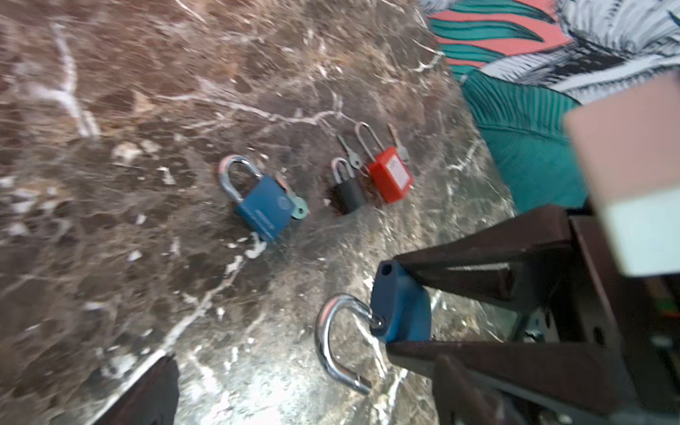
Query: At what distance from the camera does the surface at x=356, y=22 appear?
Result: 415 mm
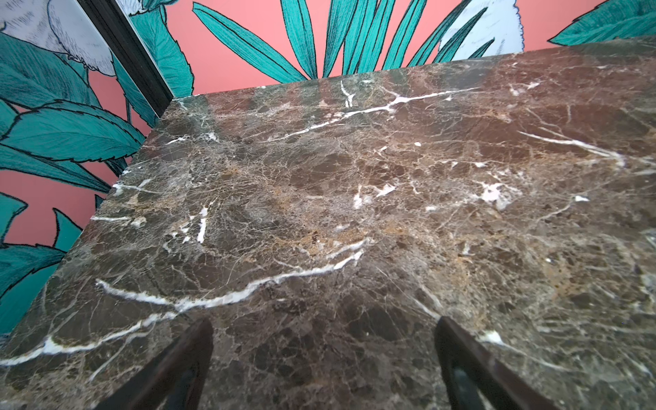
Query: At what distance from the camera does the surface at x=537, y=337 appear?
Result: 138 mm
